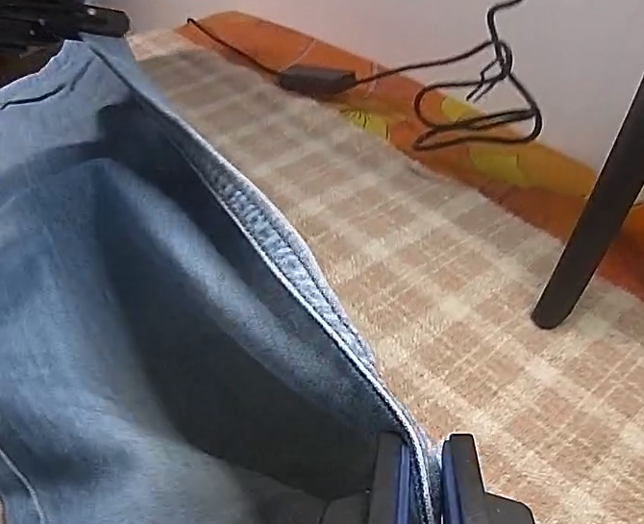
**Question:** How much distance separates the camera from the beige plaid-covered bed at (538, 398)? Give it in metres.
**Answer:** The depth is 0.207 m.

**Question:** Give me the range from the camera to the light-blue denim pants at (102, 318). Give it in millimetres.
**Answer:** Close to 224 mm.

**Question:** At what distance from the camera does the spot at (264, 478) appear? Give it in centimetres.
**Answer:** It's 18.3 cm away.

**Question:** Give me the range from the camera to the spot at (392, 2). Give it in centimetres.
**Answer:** Maybe 39.1 cm.

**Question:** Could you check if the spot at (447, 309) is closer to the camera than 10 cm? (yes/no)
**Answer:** no

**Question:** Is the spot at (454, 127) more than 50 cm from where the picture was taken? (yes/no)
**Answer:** no

